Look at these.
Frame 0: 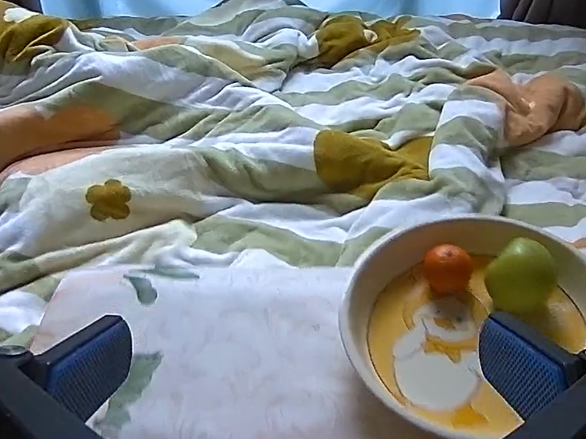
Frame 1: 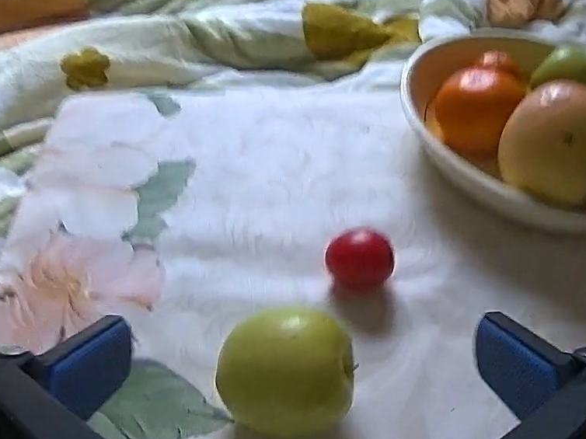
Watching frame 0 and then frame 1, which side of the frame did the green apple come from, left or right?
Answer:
Right
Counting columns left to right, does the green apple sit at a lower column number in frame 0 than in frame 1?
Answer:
No
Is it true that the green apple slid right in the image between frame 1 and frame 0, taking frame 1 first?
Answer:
Yes
